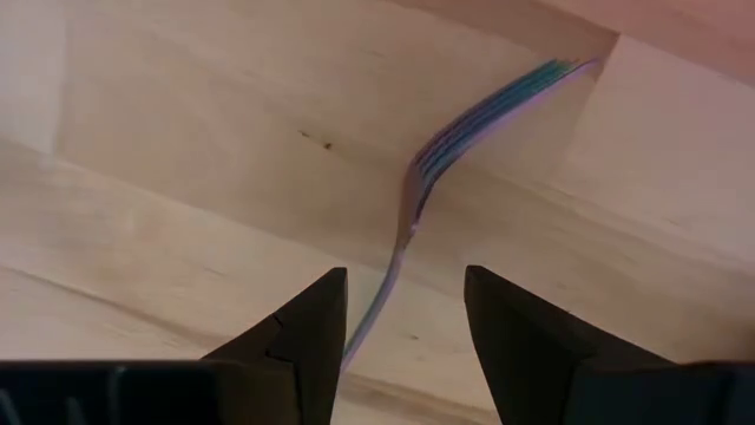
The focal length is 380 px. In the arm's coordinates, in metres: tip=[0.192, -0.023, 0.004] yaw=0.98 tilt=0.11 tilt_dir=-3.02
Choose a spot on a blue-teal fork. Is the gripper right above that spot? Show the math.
Blue-teal fork: pixel (412, 213)
Going straight down, the gripper lands at: (411, 258)
Offset right in the picture ≈ 0.001 m
Offset up in the picture ≈ 0.015 m
Picture right, in the arm's axes = (cos(yaw), sin(yaw)) = (cos(0.98), sin(0.98)) = (0.557, 0.830)
Picture up, in the arm's axes = (-sin(yaw), cos(yaw)) = (-0.830, 0.557)
Move = offset right · picture right + offset up · picture up = 0.001 · (0.557, 0.830) + 0.015 · (-0.830, 0.557) = (-0.012, 0.009) m
Target = tip + move = (0.192, -0.023) + (-0.012, 0.009) = (0.180, -0.014) m
Length of the move = √((-0.012)² + 0.009²) = 0.015 m
Lined up (within 0.02 m)? 0.015 < 0.02, so yes
